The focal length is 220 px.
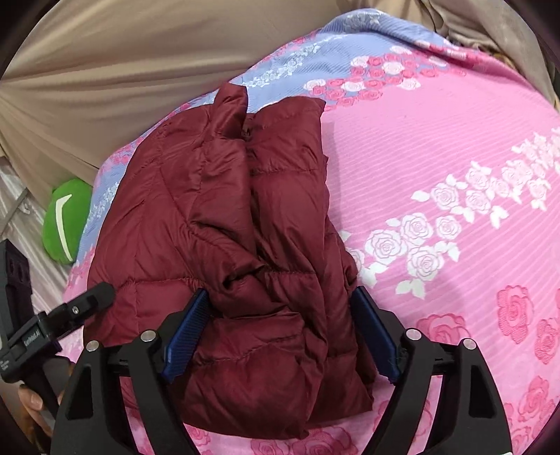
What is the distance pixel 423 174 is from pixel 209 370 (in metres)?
0.200

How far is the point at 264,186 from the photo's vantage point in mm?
122

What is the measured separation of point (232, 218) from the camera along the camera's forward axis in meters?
0.110

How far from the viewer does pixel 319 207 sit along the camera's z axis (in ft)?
0.374

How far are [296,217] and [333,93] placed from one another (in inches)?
10.91

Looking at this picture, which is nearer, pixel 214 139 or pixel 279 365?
pixel 279 365

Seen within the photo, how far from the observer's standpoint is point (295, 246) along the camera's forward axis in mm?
106

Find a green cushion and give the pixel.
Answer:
(66, 220)

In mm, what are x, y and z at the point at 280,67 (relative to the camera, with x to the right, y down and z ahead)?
(-2, -383, 387)

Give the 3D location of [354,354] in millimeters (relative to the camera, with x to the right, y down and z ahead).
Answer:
(38, 61, 96)

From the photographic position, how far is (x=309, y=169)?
12.5 centimetres

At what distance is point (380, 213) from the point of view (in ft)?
0.491

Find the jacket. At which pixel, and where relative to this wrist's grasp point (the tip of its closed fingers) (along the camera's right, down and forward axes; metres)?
(238, 217), offset (-0.024, -0.046, -0.019)

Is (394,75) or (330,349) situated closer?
(330,349)

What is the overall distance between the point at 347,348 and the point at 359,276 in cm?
5.0

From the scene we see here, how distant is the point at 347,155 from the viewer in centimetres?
19.7

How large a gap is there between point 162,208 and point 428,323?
18.3 centimetres

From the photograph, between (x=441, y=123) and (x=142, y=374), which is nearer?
(x=142, y=374)

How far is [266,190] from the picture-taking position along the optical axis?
0.393 feet
